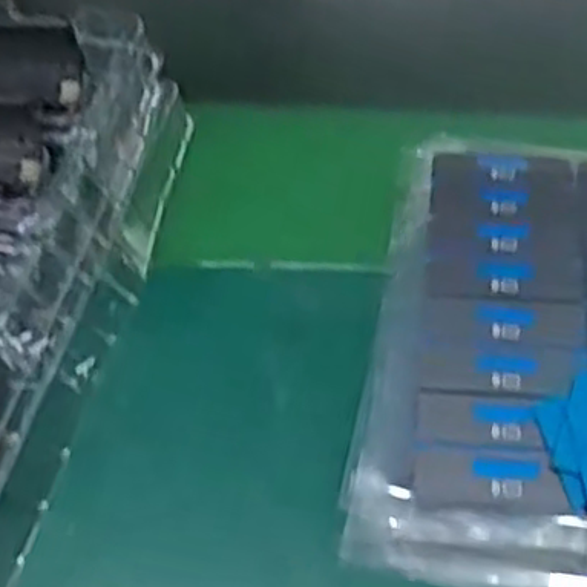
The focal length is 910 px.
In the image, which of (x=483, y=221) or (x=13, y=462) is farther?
(x=483, y=221)

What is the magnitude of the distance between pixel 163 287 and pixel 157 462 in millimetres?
98

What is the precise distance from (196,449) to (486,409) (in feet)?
0.403

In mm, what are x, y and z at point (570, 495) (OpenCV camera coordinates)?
(106, 77, 335)

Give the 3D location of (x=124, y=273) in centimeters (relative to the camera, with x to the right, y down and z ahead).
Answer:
(-7.7, -0.8, 44.9)

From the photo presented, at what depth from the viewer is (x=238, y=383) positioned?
411mm

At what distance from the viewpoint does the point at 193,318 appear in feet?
1.443

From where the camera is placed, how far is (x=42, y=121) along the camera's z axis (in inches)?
17.84

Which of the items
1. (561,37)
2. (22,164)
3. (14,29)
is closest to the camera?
(22,164)

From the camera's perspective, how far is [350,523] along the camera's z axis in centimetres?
35.0

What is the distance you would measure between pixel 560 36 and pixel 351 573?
588 mm

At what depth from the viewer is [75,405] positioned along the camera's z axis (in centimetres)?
40.8

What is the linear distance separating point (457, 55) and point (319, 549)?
1.839 ft

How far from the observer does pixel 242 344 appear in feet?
1.402

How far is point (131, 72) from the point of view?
1.612ft

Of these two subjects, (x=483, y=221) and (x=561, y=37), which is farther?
(x=561, y=37)

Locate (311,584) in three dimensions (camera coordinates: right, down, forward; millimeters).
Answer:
(6, 110, 339)

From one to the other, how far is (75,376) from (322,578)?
146mm

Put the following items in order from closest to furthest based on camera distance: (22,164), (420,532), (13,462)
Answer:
(420,532), (13,462), (22,164)

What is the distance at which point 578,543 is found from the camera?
1.082 feet

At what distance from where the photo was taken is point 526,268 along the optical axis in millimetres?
416

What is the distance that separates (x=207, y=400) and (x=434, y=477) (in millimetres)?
111

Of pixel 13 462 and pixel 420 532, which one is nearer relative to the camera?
pixel 420 532
